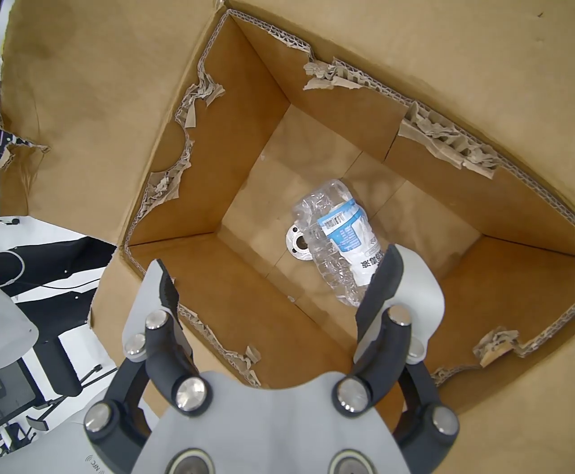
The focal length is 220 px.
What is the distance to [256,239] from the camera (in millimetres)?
339

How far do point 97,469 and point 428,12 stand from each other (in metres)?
0.64

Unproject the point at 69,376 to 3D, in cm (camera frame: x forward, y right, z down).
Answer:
(56.0, -58.1, 37.5)

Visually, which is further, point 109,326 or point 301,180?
point 301,180

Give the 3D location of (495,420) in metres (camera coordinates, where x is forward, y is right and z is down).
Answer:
(0.123, 0.134, 0.113)

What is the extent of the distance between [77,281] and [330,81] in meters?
1.39

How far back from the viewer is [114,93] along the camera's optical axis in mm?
160

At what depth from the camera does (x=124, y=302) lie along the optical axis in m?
0.22

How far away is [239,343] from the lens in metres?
0.22

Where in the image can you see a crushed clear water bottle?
[341, 238]

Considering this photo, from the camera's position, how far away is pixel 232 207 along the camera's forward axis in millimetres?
344

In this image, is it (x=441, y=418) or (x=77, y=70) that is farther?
(x=77, y=70)

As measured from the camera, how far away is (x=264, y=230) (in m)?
0.33

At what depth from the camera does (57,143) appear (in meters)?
0.17

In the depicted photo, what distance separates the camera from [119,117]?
16.9 cm

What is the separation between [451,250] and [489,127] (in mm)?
188

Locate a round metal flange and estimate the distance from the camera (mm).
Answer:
(298, 244), 310 mm

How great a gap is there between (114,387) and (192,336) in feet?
0.44
